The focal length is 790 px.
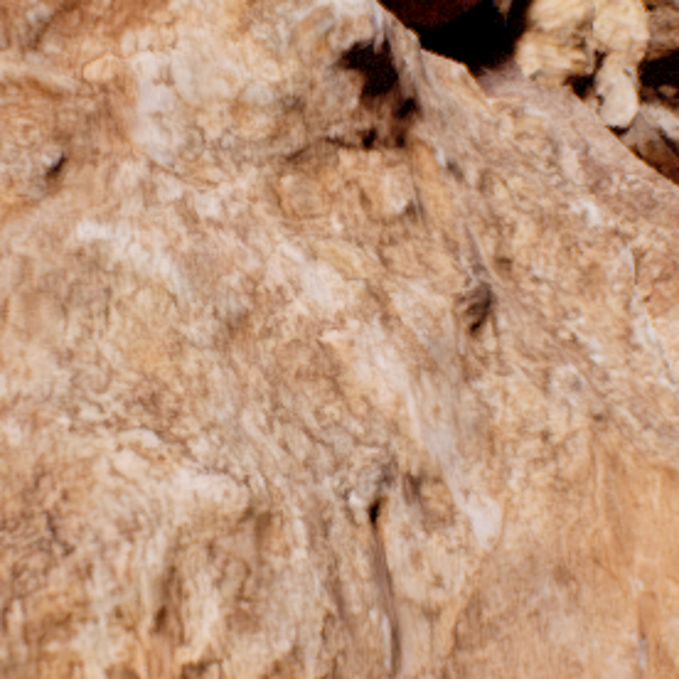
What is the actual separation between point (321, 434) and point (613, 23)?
3941 cm

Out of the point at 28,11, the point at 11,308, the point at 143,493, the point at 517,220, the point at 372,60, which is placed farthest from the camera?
the point at 517,220

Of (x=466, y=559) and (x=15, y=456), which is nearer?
(x=15, y=456)

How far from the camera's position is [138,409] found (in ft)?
50.2

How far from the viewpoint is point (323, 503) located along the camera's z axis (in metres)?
17.0

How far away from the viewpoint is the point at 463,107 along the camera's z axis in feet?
106

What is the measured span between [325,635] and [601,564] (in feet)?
34.3

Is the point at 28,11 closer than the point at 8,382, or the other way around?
the point at 8,382

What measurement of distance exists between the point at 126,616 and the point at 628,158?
36.6 meters

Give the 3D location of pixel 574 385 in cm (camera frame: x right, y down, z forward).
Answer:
(689, 127, 2479)

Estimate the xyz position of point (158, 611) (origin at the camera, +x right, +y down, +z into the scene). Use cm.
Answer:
(-308, 450, 1322)

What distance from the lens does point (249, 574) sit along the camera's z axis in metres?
14.6

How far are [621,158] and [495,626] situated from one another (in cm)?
2837

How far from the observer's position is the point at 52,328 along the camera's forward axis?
1586cm

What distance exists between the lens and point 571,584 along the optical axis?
2217 centimetres

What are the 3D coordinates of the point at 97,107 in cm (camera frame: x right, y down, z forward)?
(-605, -580, 1863)

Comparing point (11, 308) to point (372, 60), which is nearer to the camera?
point (11, 308)

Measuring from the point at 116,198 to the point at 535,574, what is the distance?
1427 centimetres

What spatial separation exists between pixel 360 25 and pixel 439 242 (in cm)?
712

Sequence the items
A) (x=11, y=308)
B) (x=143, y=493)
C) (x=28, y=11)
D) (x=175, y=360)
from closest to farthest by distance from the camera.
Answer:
(x=143, y=493)
(x=11, y=308)
(x=175, y=360)
(x=28, y=11)

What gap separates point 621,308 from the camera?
30990mm

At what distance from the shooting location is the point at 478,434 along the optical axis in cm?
2231

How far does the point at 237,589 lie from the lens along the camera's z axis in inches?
567
